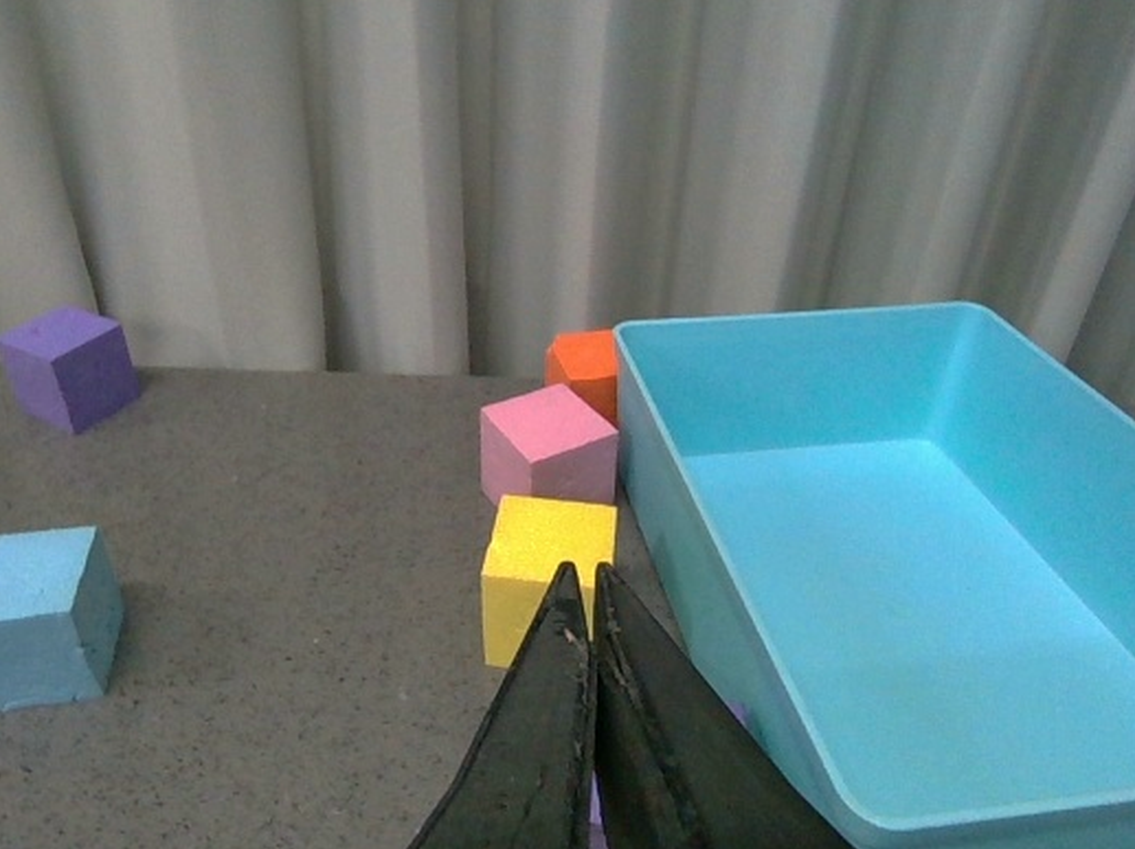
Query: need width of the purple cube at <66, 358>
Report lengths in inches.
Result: 3.3 in
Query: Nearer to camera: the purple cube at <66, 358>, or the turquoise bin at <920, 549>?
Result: the turquoise bin
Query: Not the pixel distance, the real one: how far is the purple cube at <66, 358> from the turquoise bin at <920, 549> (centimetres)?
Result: 54.4 cm
